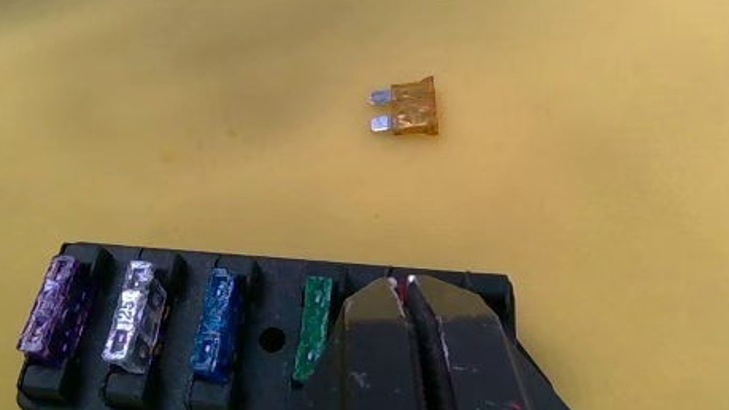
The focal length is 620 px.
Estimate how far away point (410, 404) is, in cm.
6.3
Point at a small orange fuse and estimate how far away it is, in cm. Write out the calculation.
Position in the image: (412, 108)
Opposite edges: (375, 105), (435, 105)
Size in pixels = 435 - 375 = 60 px
True size ≈ 1.7 cm
Distance from the camera = focal length × true size / size in pixels = 620 × 1.7 / 60 = 17.6 cm
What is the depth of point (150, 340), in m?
0.120
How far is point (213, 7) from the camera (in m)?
0.200
